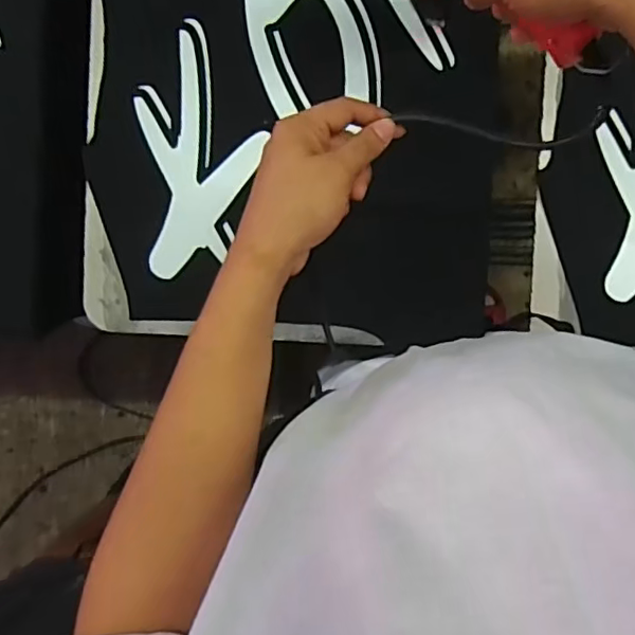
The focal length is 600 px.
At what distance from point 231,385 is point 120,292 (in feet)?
1.016

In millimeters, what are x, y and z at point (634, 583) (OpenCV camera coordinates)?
(105, 88, 191)

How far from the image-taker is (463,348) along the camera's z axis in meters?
0.392

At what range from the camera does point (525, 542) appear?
0.224 metres

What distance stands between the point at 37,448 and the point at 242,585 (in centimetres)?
139.2

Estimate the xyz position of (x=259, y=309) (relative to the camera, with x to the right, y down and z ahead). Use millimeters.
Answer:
(-34, -5, 372)

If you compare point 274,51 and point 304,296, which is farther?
point 304,296

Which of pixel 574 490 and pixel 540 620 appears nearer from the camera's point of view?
pixel 540 620

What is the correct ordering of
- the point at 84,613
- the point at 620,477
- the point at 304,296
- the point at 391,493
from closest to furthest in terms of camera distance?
the point at 620,477
the point at 391,493
the point at 84,613
the point at 304,296

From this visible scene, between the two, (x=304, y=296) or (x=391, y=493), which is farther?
(x=304, y=296)

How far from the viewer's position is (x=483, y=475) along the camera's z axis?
260mm

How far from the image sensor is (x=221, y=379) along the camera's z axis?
361 millimetres

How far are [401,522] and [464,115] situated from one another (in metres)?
0.461

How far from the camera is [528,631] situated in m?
0.194

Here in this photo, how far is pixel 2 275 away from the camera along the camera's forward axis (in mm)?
656

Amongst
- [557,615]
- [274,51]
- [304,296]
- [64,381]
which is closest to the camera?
[557,615]

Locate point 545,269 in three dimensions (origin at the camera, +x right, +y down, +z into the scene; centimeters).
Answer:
(22.8, -4.8, 57.6)

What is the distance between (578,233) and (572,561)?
435mm

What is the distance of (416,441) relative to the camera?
11.68 inches

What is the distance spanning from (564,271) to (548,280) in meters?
0.018

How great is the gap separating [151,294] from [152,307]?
0.042 ft

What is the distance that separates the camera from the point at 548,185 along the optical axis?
56.6 cm

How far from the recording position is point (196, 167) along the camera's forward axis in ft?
2.004
